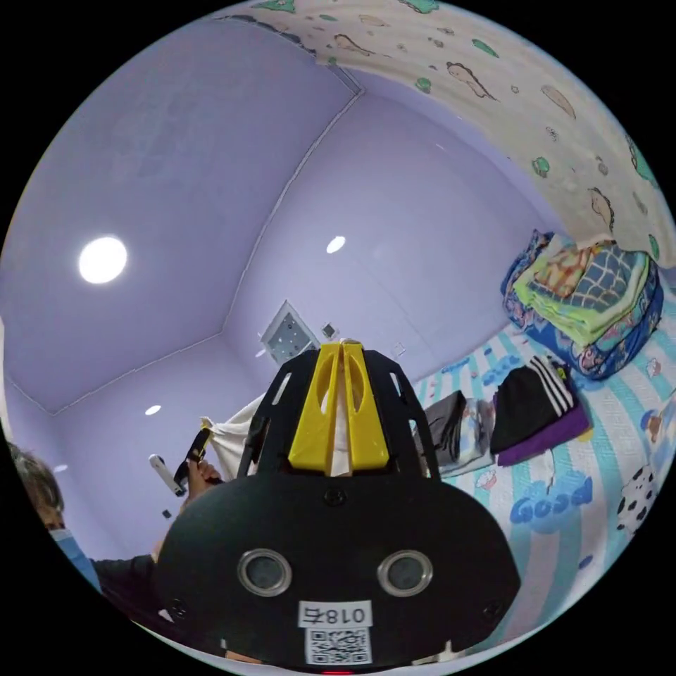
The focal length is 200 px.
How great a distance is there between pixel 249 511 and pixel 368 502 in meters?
0.032

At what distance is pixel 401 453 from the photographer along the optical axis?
0.061m

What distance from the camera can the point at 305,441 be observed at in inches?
2.56

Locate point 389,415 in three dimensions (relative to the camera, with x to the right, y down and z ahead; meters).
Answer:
(0.021, 0.028, 0.074)

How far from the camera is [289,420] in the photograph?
0.237 ft

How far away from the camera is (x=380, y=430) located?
0.225ft

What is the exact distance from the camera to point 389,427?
69 mm

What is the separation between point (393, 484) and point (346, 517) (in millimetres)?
16

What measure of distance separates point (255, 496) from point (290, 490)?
0.010 metres

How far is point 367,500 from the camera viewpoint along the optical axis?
0.142 feet

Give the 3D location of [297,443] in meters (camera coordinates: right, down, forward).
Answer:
(-0.014, 0.035, 0.064)

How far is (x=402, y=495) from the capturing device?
44 mm

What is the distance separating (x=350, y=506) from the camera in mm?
42

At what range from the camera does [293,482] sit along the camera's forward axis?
48 millimetres

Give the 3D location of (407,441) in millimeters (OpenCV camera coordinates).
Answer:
(26, 35, 64)
